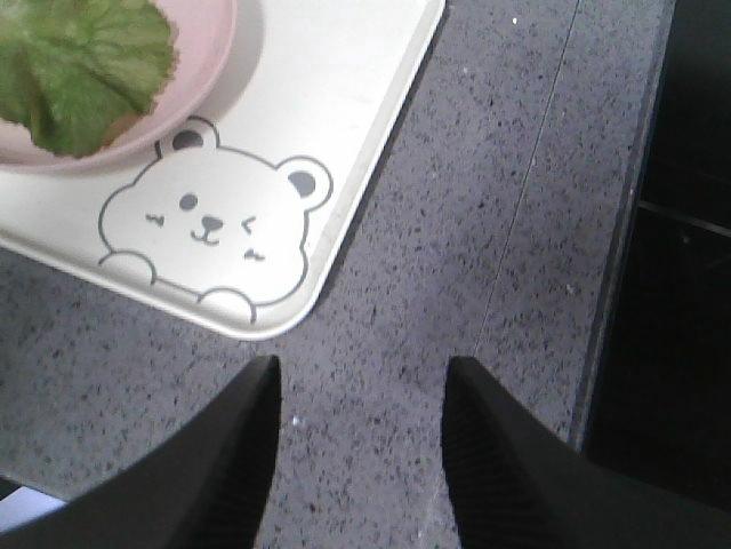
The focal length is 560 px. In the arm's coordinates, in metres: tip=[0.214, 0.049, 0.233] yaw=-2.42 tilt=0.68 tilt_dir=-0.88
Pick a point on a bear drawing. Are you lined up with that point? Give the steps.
Bear drawing: pixel (214, 217)
Going straight down, the gripper lands at: (350, 418)
Error right in the picture ≈ -0.074 m
Error up in the picture ≈ 0.101 m
Picture right, in the arm's axes = (cos(yaw), sin(yaw)) = (cos(-2.42), sin(-2.42)) = (-0.751, -0.661)
Picture up, in the arm's axes = (-sin(yaw), cos(yaw)) = (0.661, -0.751)
Move = error right × picture right + error up × picture up = -0.074 × (-0.751, -0.661) + 0.101 × (0.661, -0.751) = (0.122, -0.027) m
New position = tip + move = (0.214, 0.049) + (0.122, -0.027) = (0.336, 0.022) m
Distance to move = √(0.122² + (-0.027)²) = 0.125 m
Lined up (within 0.02 m)? 0.125 ≥ 0.02, so no
